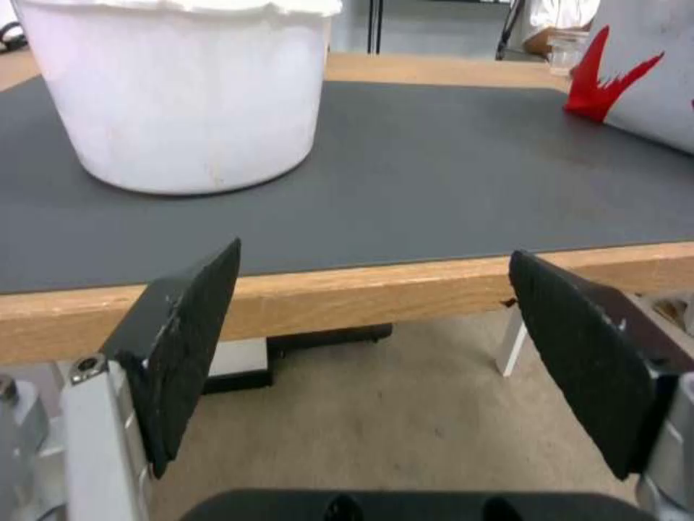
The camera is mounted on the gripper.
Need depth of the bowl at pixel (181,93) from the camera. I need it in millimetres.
220 millimetres
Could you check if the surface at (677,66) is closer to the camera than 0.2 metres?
no
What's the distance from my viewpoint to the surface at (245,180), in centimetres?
26.8 centimetres
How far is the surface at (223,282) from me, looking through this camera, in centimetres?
11.5 centimetres
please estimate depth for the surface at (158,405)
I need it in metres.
0.080 metres
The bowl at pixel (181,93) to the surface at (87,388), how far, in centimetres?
18.7 centimetres
